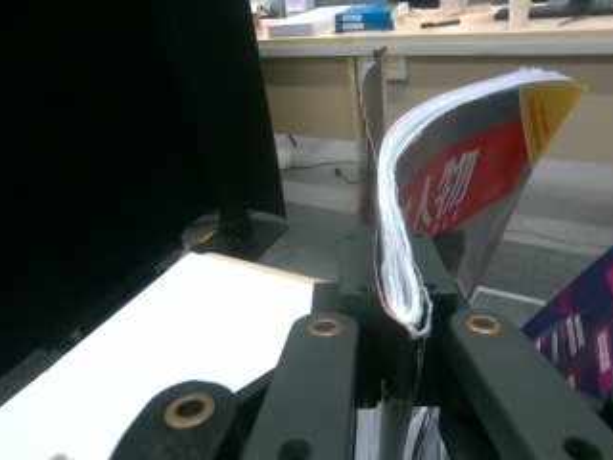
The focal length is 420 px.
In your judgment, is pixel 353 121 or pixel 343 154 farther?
pixel 343 154

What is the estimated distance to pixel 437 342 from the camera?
0.250ft

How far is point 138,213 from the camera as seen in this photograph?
1486 millimetres

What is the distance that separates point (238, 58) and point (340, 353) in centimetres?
140.5

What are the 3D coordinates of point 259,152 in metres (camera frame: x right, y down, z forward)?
(-0.163, -0.276, 1.501)

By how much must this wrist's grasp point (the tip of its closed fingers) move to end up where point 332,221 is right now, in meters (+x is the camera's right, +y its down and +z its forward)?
(0.097, -0.044, 1.702)

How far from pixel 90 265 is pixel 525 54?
1501 millimetres

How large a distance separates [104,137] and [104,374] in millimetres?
1038

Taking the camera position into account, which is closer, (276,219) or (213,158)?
(213,158)

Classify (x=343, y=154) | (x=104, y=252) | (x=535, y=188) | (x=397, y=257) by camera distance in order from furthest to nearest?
(x=343, y=154), (x=535, y=188), (x=104, y=252), (x=397, y=257)

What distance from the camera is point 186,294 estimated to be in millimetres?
562

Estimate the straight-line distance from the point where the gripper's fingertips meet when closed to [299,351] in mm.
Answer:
52

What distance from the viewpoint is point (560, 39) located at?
1.13 m

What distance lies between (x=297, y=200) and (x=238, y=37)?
2.828 ft

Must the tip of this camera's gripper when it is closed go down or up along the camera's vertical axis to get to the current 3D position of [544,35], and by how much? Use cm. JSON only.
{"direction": "up", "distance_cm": 57.8}

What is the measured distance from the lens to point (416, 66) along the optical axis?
1406 millimetres

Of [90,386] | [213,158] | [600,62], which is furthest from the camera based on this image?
[213,158]

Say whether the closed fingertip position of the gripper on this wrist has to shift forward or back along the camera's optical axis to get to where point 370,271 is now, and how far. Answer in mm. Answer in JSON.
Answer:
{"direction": "back", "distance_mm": 25}

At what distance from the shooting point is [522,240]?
1.52 meters

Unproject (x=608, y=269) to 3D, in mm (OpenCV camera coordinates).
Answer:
(178, 23, 229)

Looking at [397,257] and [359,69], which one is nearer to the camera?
[397,257]

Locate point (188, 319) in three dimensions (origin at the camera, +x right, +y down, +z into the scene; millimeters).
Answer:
(-142, 109, 521)

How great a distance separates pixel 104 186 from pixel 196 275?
92.3cm

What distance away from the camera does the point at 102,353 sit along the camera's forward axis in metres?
0.50

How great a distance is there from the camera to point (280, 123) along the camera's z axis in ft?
6.07

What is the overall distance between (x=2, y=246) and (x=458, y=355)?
4.458 ft

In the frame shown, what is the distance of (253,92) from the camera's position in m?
1.38
